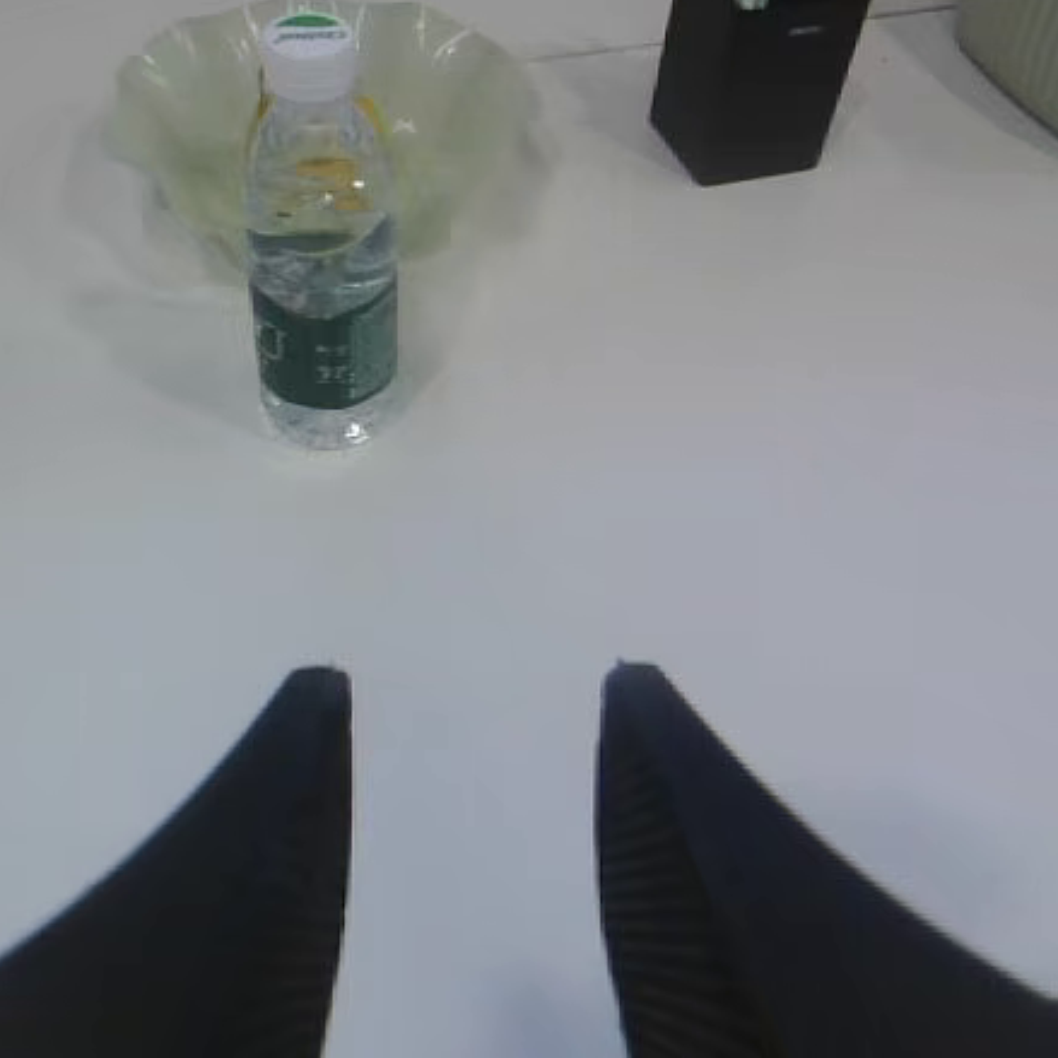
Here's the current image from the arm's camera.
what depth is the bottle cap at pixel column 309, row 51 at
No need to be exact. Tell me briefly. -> About 39 centimetres.
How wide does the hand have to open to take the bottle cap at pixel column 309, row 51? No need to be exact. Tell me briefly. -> Around 3 centimetres across.
